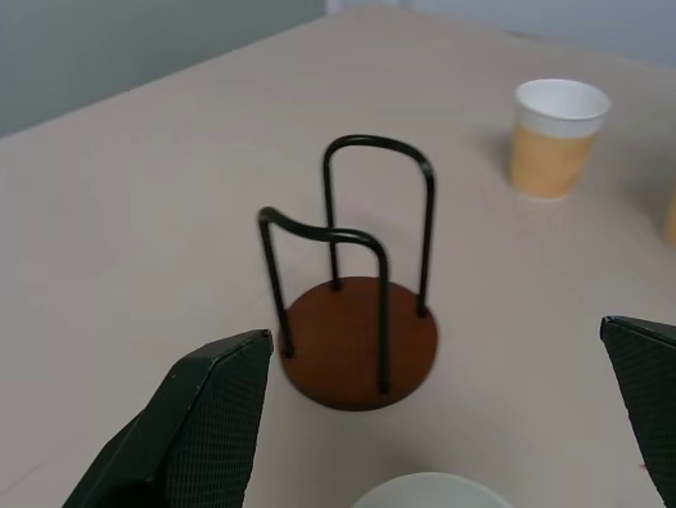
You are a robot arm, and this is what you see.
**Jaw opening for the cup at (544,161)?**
6.1 centimetres.

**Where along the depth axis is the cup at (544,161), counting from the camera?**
40.1 centimetres.

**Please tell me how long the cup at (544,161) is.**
10.0 centimetres.

